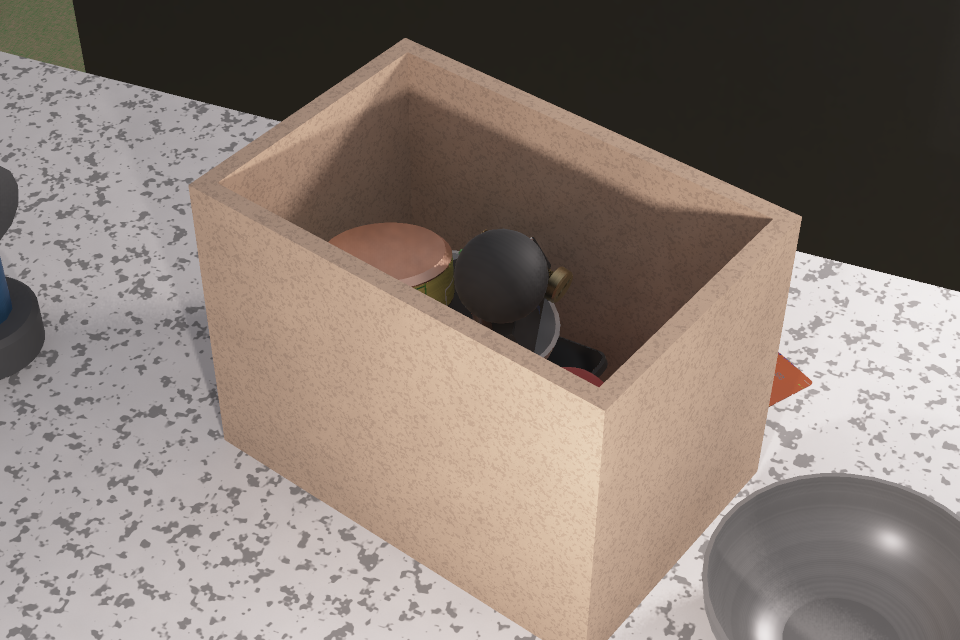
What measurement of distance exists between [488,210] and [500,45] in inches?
24.78

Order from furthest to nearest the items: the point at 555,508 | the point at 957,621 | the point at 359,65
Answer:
the point at 359,65
the point at 957,621
the point at 555,508

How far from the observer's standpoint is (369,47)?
5.895 ft

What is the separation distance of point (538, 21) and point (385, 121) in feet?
2.02

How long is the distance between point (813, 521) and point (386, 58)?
0.40 meters

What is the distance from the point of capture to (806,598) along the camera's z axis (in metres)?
1.04

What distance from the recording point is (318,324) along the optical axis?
989mm

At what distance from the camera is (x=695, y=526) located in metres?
1.07

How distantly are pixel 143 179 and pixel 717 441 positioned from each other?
22.04 inches

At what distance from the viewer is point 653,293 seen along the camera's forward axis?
1076 millimetres

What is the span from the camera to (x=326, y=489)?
3.583ft

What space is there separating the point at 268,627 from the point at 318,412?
0.14 meters

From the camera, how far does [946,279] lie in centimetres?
170.6

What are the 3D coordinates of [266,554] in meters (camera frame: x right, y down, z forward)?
(-0.136, 0.149, 1.072)

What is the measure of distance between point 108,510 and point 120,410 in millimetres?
91

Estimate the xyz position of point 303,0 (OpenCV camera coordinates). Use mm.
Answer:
(-188, -340, 1790)

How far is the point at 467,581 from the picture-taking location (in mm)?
1043

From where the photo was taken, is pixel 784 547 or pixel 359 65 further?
pixel 359 65

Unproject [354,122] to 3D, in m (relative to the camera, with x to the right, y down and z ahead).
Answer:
(-0.081, -0.127, 1.085)

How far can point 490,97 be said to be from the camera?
107.2 cm

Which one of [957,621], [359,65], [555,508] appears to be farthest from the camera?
[359,65]

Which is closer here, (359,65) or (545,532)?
(545,532)
